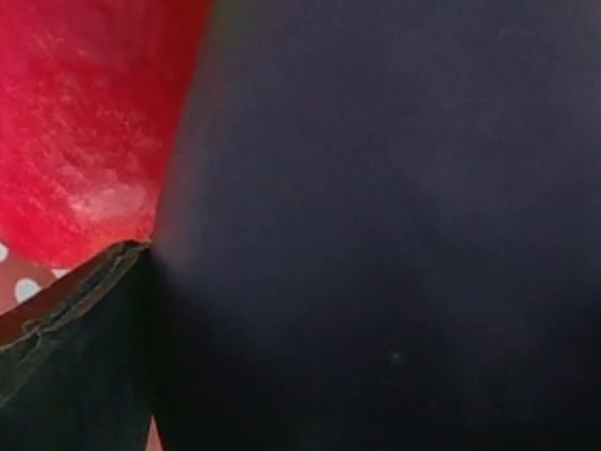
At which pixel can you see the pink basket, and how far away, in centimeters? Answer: I don't see a pink basket.
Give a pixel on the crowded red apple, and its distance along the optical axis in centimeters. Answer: (52, 78), 18 cm
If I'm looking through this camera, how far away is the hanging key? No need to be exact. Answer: I can't spot any hanging key.
